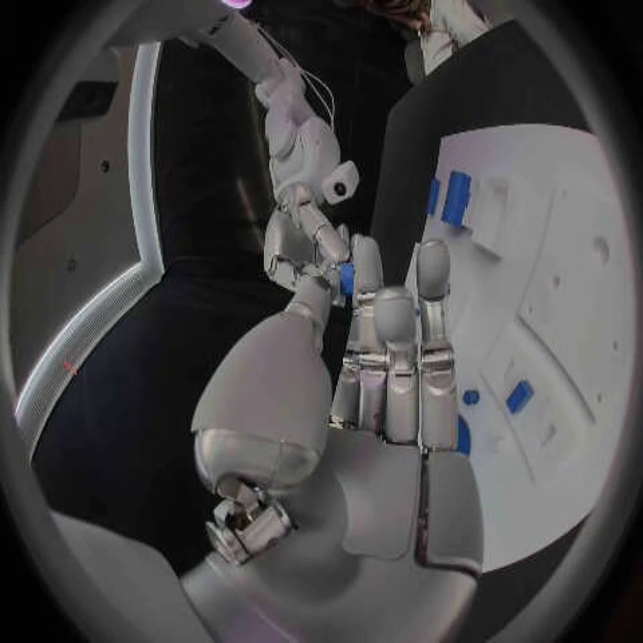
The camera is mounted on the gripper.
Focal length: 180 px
**Question:** From this vantage point, how far off is the spot at pixel <465, 303>?
**Answer:** Approximately 19.3cm

**Question:** How far off is the spot at pixel <444, 193> from whoever took this picture?
**Answer:** Approximately 22.3cm

**Question:** Less than 12cm from the camera: is that where the spot at pixel <482, 310> is? Answer yes or no.
**Answer:** No

**Question:** So how far away from us is the spot at pixel <472, 272> in this picture?
**Answer:** Approximately 18.3cm

**Question:** how far away is the spot at pixel <469, 283> from the camera in this shot
**Answer:** Approximately 18.7cm

**Question:** From this vantage point, how far off is the spot at pixel <450, 196>?
**Answer:** Approximately 17.7cm

**Question:** Estimate the distance from the camera to the spot at pixel <468, 356>.
**Answer:** Approximately 18.2cm

